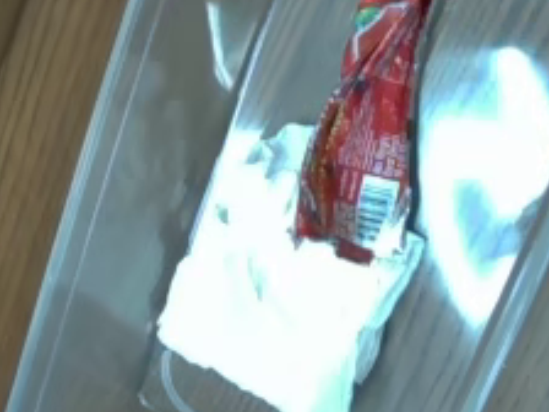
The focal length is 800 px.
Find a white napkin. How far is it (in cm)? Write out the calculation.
Position in the image: (278, 310)
Opposite edges: (193, 231), (389, 316)
Apparent span = √((389 - 193)² + (316 - 231)²) = 214 px
Physical span ≈ 11.4 cm
Distance from the camera = focal length · physical span / apparent span = 800 · 11.4 / 214 = 42.6 cm
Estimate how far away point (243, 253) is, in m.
0.408
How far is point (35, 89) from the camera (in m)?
0.462
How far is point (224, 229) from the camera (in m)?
0.413
